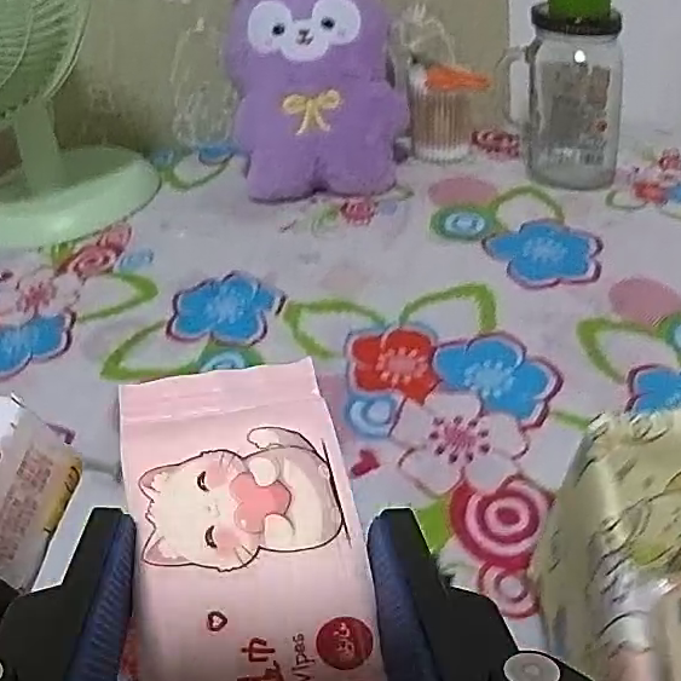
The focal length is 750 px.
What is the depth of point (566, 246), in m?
0.482
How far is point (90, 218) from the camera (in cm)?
60.1
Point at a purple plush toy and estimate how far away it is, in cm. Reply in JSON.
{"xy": [318, 71], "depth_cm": 55.0}
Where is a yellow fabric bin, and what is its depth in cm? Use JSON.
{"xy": [645, 495], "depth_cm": 22.4}
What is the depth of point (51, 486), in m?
0.133
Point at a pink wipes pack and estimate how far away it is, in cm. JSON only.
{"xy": [252, 555], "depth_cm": 11.8}
